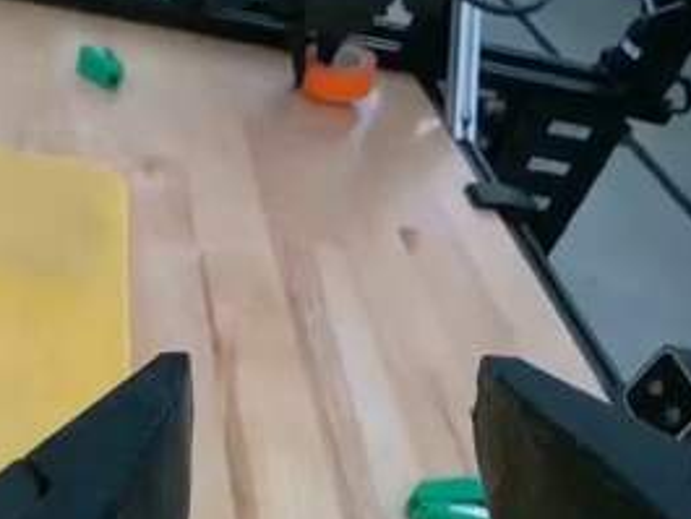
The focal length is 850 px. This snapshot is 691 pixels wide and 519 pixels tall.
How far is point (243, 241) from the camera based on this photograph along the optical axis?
0.50 m

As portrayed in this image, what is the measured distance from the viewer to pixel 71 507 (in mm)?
65

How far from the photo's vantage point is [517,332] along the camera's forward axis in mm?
521

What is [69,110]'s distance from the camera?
54.9cm

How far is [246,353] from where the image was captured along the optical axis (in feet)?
1.41

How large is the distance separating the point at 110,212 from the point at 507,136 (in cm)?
52.9

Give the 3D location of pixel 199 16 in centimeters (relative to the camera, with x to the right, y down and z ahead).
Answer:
(-12.5, -20.6, 70.3)

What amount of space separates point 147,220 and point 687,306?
6.515 ft

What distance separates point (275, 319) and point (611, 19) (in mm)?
3634

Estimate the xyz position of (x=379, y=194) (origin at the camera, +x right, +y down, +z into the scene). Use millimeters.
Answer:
(22, -46, 596)

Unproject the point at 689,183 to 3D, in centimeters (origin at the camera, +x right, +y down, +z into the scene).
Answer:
(109.4, -24.5, 283.9)

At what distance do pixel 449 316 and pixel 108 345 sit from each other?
0.23 m

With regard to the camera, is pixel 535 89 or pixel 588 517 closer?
pixel 588 517

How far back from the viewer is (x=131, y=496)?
73 mm

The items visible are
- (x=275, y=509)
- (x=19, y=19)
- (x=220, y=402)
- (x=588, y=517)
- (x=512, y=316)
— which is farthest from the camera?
(x=19, y=19)

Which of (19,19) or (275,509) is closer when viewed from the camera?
(275,509)

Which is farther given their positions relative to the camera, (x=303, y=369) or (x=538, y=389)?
(x=303, y=369)

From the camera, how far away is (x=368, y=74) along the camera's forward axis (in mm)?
681

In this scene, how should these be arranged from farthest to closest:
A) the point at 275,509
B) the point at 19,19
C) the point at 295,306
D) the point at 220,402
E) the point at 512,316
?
the point at 19,19, the point at 512,316, the point at 295,306, the point at 220,402, the point at 275,509

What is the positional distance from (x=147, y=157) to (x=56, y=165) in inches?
6.00

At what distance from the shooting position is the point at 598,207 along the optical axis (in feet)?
8.21

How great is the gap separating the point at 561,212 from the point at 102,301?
0.63m

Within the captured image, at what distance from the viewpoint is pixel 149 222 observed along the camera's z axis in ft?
1.59
